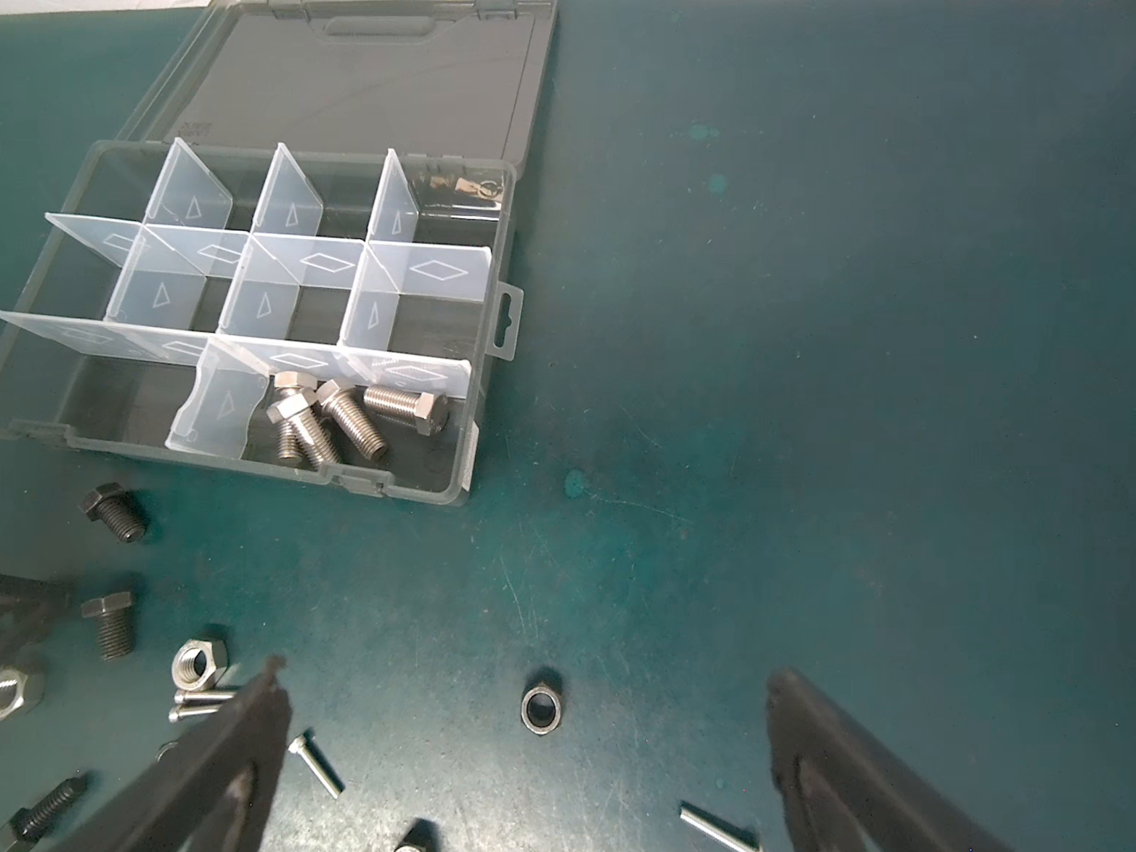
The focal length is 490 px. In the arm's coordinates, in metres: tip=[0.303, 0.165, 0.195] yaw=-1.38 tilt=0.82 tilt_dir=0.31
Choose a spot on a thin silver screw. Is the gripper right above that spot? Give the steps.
Thin silver screw: at (301, 749)
Where the gripper would land: (560, 638)
Offset right in the picture ≈ -0.141 m
Offset up in the picture ≈ -0.051 m
Picture right, in the arm's axes = (cos(yaw), sin(yaw)) = (cos(-1.38), sin(-1.38)) = (0.190, -0.982)
Picture up, in the arm's axes = (-sin(yaw), cos(yaw)) = (0.982, 0.190)
Move = offset right · picture right + offset up · picture up = -0.141 · (0.190, -0.982) + (-0.051) · (0.982, 0.190) = (-0.077, 0.129) m
Goal = tip + move = (0.303, 0.165) + (-0.077, 0.129) = (0.226, 0.294) m
Distance to move = √((-0.077)² + 0.129²) = 0.150 m
Lined up (within 0.02 m)? 0.150 ≥ 0.02, so no
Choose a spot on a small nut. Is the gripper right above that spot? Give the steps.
Small nut: at (200, 661)
Where the gripper would land: (560, 638)
Offset right in the picture ≈ -0.206 m
Offset up in the picture ≈ -0.010 m
Picture right, in the arm's axes = (cos(yaw), sin(yaw)) = (cos(-1.38), sin(-1.38)) = (0.190, -0.982)
Picture up, in the arm's axes = (-sin(yaw), cos(yaw)) = (0.982, 0.190)
Move = offset right · picture right + offset up · picture up = -0.206 · (0.190, -0.982) + (-0.010) · (0.982, 0.190) = (-0.049, 0.200) m
Goal = tip + move = (0.303, 0.165) + (-0.049, 0.200) = (0.254, 0.365) m
Distance to move = √((-0.049)² + 0.200²) = 0.206 m
Lined up (within 0.02 m)? 0.206 ≥ 0.02, so no
